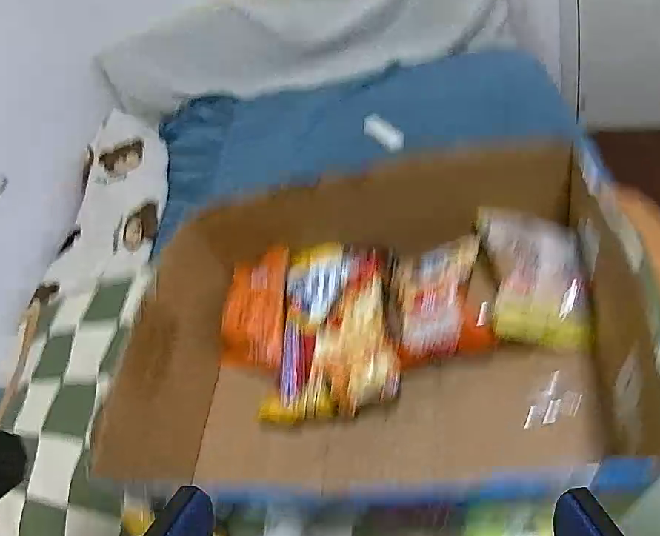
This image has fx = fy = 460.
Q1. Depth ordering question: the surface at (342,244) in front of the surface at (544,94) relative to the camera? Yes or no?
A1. yes

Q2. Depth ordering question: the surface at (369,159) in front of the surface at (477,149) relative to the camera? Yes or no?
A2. no

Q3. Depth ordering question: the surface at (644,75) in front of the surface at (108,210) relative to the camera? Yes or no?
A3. no

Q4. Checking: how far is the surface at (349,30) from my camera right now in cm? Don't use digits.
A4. one hundred forty-six centimetres

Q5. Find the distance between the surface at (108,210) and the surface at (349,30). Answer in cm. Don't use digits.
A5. ninety-eight centimetres

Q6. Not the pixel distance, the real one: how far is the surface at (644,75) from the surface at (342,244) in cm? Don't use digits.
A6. one hundred eighty-nine centimetres

